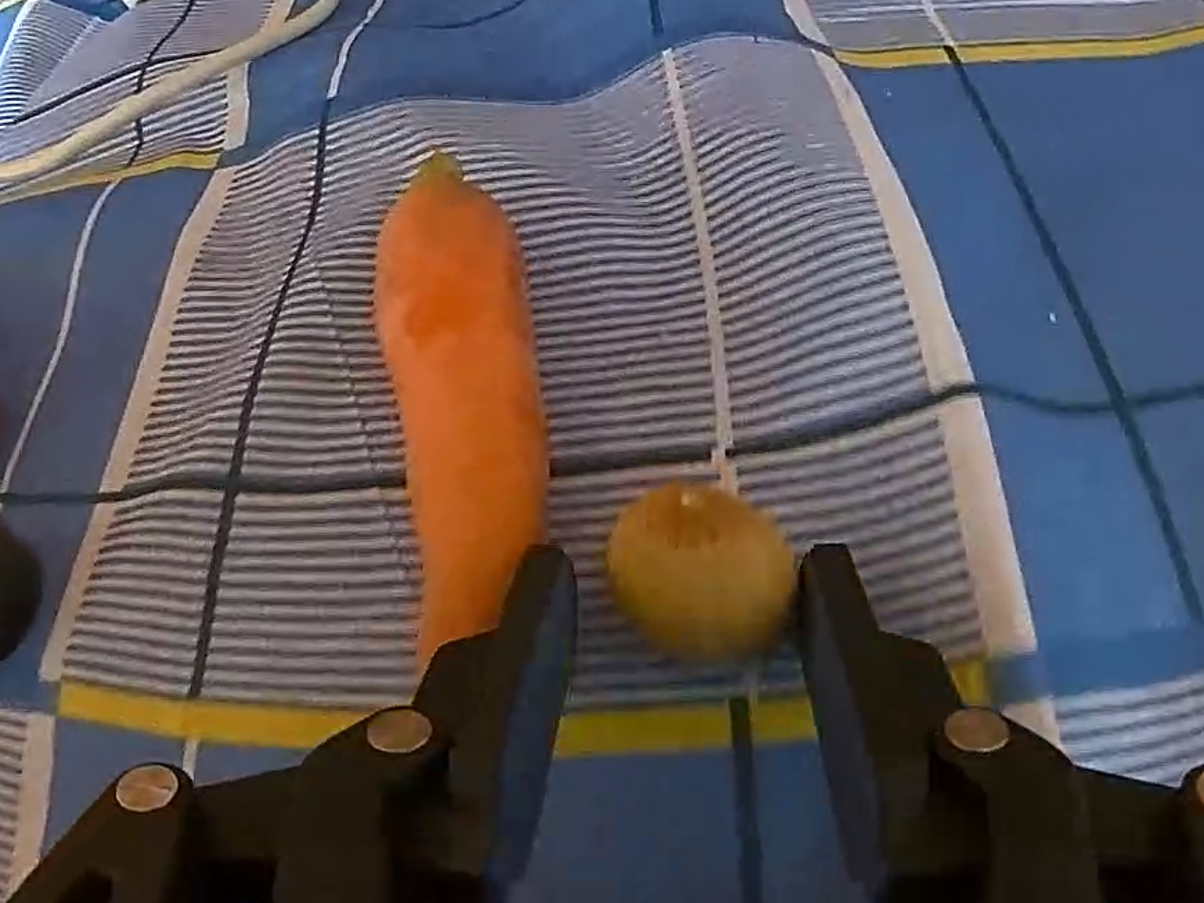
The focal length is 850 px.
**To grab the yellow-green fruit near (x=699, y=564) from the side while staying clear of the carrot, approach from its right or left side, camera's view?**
Right.

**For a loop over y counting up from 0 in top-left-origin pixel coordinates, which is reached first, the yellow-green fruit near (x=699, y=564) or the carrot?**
The carrot.

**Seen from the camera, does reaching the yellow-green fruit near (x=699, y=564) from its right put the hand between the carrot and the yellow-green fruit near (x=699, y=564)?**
No.

